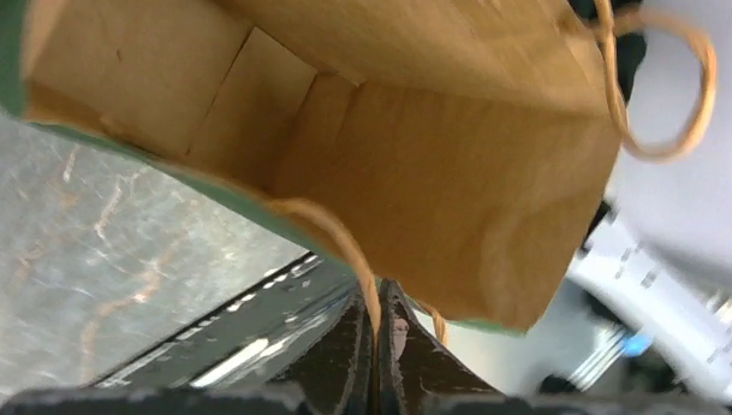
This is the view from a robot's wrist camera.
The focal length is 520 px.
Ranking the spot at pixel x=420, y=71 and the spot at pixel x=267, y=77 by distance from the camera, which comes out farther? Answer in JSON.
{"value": "spot at pixel x=267, y=77"}
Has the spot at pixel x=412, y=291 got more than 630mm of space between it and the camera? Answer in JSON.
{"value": false}
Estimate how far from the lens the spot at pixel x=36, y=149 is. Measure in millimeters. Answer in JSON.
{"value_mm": 332}
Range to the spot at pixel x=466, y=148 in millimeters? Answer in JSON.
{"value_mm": 295}
